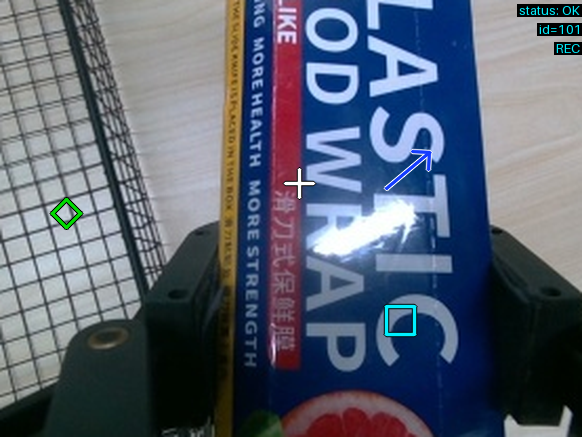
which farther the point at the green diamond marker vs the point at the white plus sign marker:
point at the green diamond marker
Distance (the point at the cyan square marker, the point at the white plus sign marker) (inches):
1.1
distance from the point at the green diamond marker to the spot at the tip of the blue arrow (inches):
8.8
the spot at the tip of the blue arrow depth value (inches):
3.1
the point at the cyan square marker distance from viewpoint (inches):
2.8
